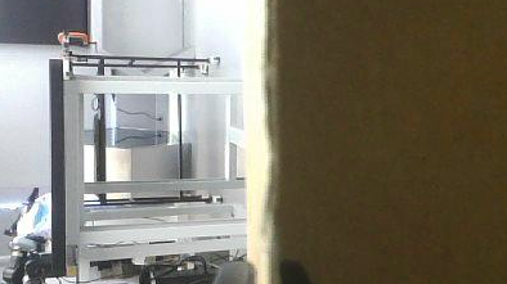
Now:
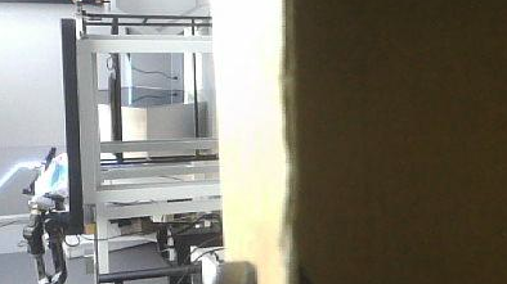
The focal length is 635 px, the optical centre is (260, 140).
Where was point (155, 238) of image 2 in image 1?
[136, 281]
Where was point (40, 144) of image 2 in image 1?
[22, 185]
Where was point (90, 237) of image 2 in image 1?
[71, 279]
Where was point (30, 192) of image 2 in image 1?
[11, 233]
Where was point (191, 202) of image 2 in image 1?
[174, 244]
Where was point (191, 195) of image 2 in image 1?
[174, 237]
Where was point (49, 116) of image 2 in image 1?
[32, 156]
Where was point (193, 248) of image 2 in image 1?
out of view
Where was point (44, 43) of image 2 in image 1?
[29, 83]
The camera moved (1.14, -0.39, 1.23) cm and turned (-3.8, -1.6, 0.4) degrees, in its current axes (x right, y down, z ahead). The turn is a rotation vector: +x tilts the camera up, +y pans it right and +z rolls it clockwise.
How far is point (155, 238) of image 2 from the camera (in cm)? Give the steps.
Match in image 1: (136, 281)
Lens distortion: small
With the camera's turn undone = (136, 281) rotated by (3.8, 1.6, -0.4) degrees = (157, 238)
Parallax in x = 157 − 155 = 2 px, too small to triangulate
Estimated depth ≈ 340.5 cm
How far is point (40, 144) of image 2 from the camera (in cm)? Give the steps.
Match in image 1: (22, 185)
Lens distortion: small
With the camera's turn undone = (22, 185) rotated by (3.8, 1.6, -0.4) degrees = (43, 144)
Parallax in x = 43 − 40 = 3 px, too small to triangulate
Estimated depth ≈ 501.0 cm
